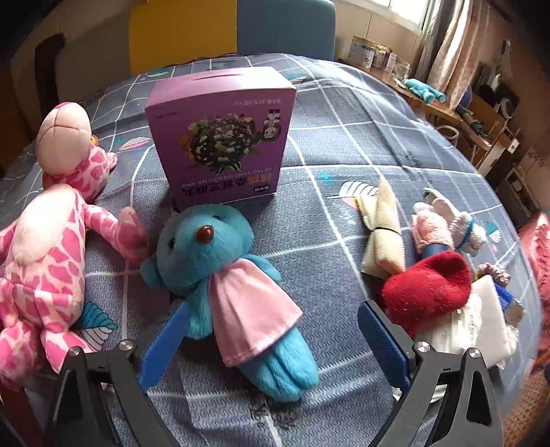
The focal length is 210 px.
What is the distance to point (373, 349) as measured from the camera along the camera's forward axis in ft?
0.286

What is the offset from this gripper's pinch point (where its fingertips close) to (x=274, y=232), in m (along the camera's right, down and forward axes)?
(0.002, -0.041, 0.062)

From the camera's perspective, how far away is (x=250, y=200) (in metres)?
0.210

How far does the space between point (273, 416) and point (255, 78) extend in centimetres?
24.3

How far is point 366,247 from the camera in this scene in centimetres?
19.5

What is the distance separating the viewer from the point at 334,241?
0.194 metres

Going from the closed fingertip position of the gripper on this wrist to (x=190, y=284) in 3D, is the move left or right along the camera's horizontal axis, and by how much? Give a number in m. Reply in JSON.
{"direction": "left", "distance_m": 0.050}

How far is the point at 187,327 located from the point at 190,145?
121 millimetres

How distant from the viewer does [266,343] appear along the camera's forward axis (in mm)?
111

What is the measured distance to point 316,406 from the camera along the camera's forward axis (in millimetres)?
116

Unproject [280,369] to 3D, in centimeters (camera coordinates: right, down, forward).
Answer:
(0.5, 7.9, 11.2)

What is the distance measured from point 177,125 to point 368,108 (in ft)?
1.194

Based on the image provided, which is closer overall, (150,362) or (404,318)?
(150,362)

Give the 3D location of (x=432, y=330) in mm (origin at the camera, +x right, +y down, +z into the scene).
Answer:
(128, 72, 121)

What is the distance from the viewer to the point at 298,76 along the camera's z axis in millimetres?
341

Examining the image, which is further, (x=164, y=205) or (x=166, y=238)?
(x=164, y=205)

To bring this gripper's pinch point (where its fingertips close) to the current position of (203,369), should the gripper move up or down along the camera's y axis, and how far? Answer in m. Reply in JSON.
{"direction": "down", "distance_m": 0.057}

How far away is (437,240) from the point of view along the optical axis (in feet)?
0.553

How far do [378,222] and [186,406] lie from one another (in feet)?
0.719

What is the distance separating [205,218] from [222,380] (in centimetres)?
11.2

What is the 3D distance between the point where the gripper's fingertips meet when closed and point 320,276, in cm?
6.1

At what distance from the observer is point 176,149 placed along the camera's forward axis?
5.13 inches

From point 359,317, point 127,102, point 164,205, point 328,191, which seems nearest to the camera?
point 359,317

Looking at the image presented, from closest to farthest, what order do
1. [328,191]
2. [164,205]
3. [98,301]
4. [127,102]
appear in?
1. [98,301]
2. [164,205]
3. [328,191]
4. [127,102]

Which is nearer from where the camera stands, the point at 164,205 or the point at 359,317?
the point at 359,317

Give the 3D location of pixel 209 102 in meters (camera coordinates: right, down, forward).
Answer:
(-0.040, -0.087, 0.109)

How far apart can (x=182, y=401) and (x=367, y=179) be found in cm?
30.4
